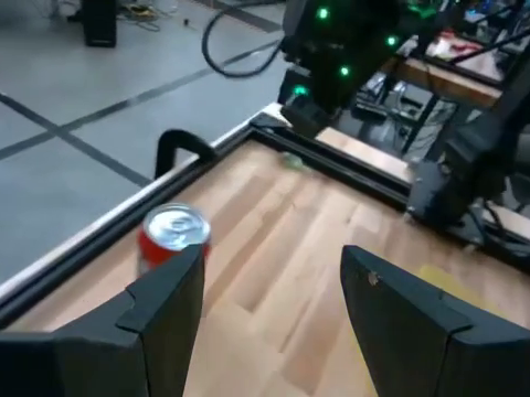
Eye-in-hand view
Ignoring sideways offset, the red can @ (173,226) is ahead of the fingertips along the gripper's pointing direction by 18.6 centimeters.
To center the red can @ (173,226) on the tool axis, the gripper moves 7.1 centimeters left and 7.0 centimeters down.
